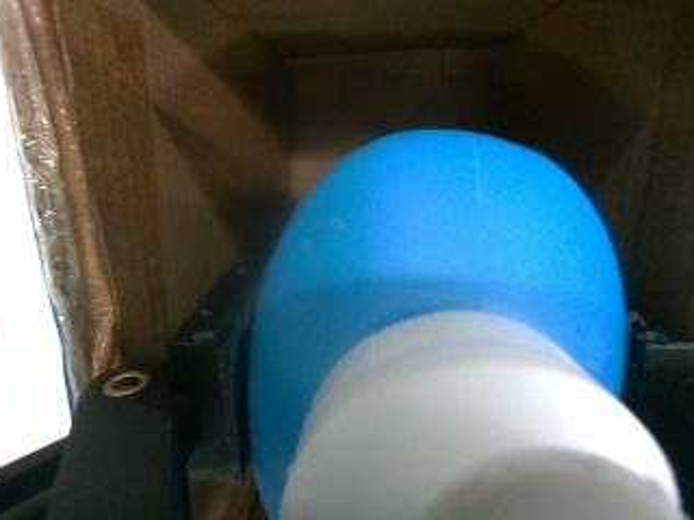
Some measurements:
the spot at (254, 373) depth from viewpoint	7.8 centimetres
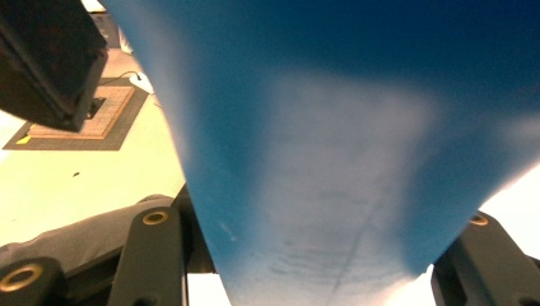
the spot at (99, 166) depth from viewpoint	130.6 centimetres
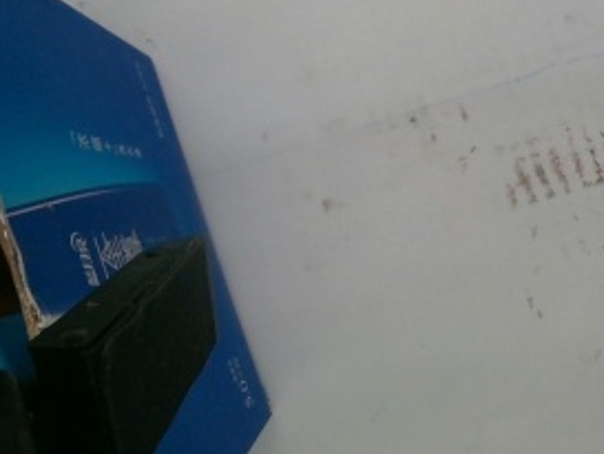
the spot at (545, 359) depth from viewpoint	29.0 centimetres
